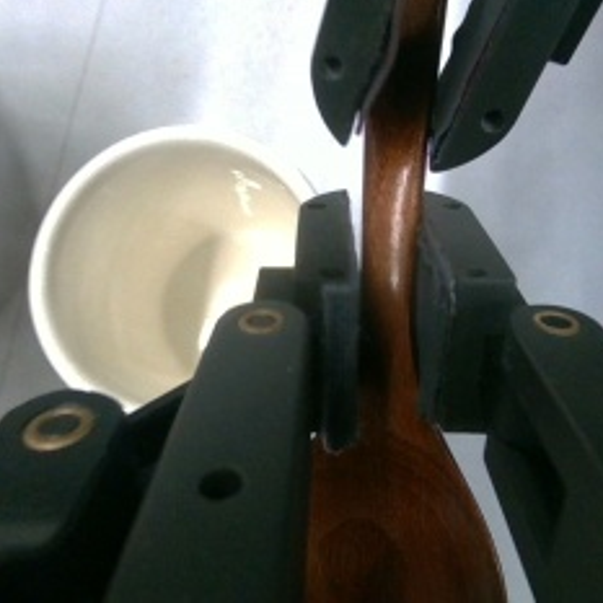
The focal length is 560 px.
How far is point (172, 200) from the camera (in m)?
0.147
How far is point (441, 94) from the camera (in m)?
0.088
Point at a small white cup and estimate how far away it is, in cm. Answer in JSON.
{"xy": [169, 221], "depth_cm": 15.5}
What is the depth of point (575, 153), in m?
0.190
